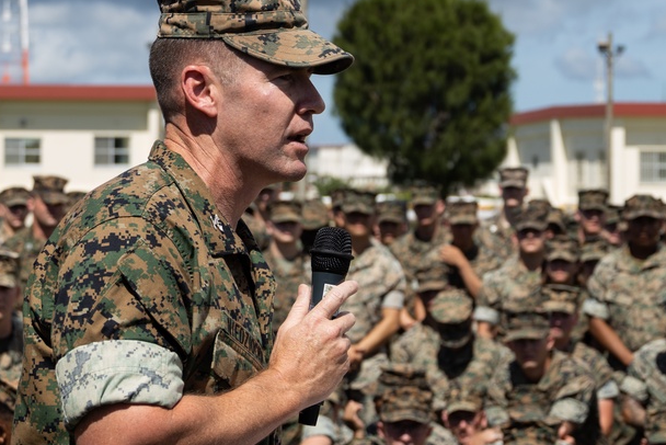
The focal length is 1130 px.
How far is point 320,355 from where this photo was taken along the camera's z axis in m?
1.85

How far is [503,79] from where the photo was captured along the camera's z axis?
3285 cm

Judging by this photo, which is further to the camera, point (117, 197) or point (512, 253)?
point (512, 253)

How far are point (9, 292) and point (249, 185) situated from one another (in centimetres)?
406

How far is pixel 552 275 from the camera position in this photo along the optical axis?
751cm

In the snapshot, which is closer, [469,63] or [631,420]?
[631,420]

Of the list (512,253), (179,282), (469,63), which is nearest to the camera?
(179,282)

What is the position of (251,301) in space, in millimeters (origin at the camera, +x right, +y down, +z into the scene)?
(-144, 140, 2011)

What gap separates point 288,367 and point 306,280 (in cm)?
602

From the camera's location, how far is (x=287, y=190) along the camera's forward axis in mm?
18736

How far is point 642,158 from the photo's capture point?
32.9 metres

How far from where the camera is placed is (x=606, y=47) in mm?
28273

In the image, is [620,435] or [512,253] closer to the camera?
[620,435]

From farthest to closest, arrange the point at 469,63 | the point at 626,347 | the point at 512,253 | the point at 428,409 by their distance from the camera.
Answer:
1. the point at 469,63
2. the point at 512,253
3. the point at 626,347
4. the point at 428,409

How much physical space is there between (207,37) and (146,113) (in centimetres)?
2850

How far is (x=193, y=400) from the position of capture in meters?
1.68

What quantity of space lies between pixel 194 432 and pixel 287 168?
528mm

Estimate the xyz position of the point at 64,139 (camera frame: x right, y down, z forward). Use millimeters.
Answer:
(-6967, -2156, 29772)

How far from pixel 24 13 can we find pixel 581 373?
1217 inches

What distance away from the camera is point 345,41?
33.0 metres

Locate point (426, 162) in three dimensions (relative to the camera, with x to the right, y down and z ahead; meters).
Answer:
(2.67, -1.70, 31.95)

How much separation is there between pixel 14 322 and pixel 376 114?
26530 millimetres

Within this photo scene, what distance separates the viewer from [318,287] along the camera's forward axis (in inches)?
81.3
